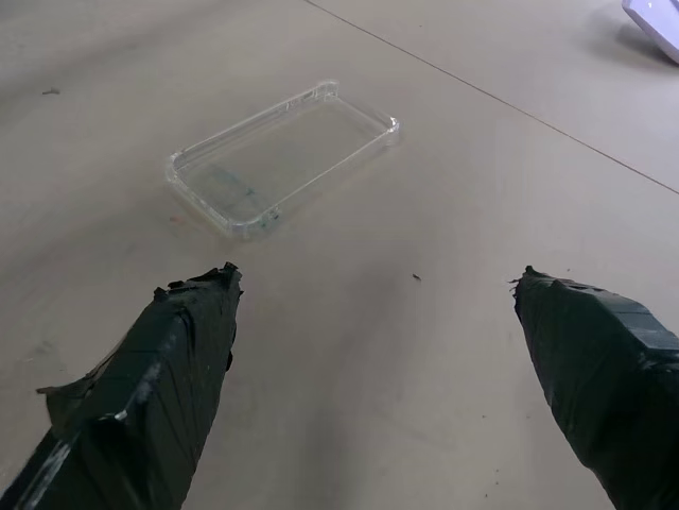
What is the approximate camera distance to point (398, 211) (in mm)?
201

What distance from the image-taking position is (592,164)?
23.8 cm

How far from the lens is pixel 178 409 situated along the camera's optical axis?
65 millimetres

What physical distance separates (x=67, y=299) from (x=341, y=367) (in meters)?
0.11

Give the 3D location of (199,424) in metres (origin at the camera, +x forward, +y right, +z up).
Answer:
(0.074, -0.024, -0.030)

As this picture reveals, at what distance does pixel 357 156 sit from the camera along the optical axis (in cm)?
22.5

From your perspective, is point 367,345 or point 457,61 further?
point 457,61

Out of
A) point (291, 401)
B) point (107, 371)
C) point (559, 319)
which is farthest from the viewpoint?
point (291, 401)

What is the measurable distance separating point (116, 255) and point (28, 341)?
45 mm

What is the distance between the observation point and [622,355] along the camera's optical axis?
0.06m

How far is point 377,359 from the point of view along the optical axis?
0.15 m

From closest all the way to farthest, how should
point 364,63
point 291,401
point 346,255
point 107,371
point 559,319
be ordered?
point 107,371 < point 559,319 < point 291,401 < point 346,255 < point 364,63

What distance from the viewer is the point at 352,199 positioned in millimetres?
204

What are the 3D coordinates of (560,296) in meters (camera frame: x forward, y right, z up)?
(0.083, 0.045, -0.008)

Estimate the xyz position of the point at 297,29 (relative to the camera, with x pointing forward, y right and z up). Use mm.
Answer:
(314, -28, 170)

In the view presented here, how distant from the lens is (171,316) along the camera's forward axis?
0.07 metres

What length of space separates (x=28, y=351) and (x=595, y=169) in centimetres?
28.2

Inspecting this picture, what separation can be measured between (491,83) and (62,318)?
282 millimetres

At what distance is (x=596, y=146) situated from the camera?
0.25 meters

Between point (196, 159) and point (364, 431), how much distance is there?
153 mm

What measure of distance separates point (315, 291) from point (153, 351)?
107 millimetres

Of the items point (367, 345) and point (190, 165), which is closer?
point (367, 345)

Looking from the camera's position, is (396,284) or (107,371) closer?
(107,371)
